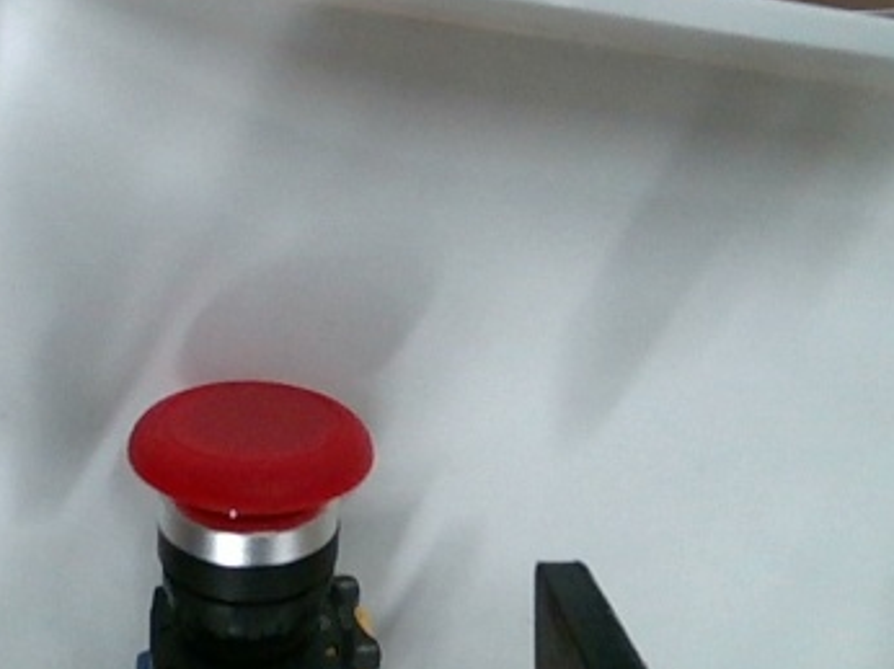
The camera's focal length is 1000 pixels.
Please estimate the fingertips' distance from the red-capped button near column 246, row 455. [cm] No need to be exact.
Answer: 2
